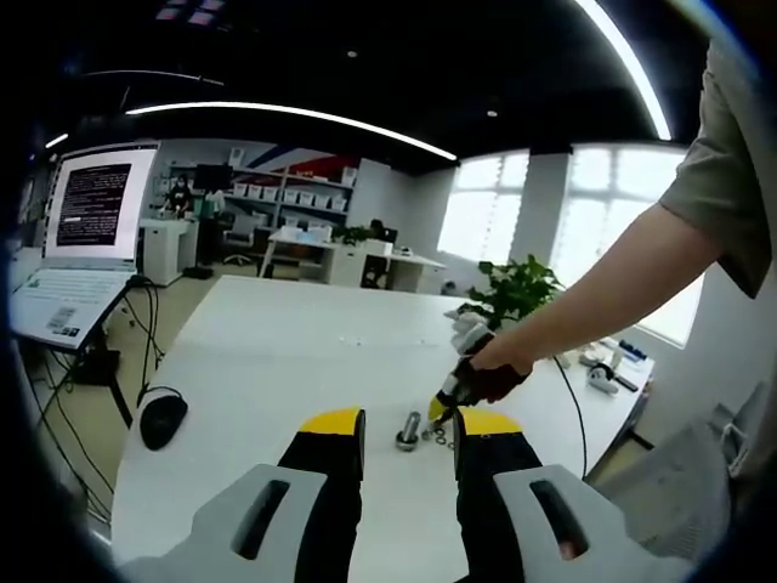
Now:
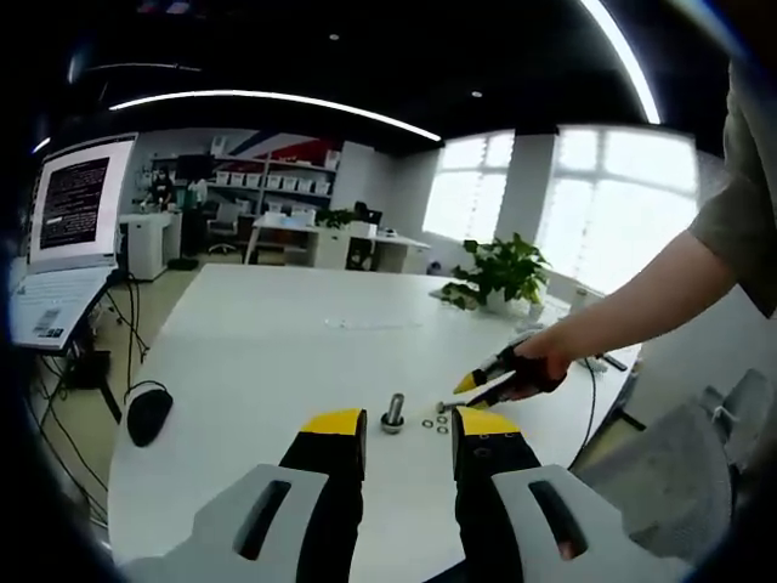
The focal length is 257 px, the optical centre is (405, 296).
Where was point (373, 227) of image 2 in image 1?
[389, 246]
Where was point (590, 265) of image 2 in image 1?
hidden
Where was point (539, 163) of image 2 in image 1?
[554, 183]
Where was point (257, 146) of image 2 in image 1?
[275, 160]
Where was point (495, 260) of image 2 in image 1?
[510, 282]
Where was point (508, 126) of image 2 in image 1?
[523, 146]
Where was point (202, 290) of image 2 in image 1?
[217, 300]
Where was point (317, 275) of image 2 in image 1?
[331, 290]
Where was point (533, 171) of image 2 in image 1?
[548, 191]
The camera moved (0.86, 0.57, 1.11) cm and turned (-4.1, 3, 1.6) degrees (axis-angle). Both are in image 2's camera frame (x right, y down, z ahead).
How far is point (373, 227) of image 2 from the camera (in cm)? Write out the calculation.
Match in image 1: (389, 246)
Lens distortion: small
With the camera's turn undone = (389, 246) rotated by (4.1, -3, -1.6) degrees = (373, 227)
Parallax in x = 373 − 373 = 0 px, too small to triangulate
Estimated depth ≈ 337.8 cm
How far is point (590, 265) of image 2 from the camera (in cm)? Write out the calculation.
Match in image 1: hidden, so can't triangulate
Estimated depth ≈ 202.6 cm
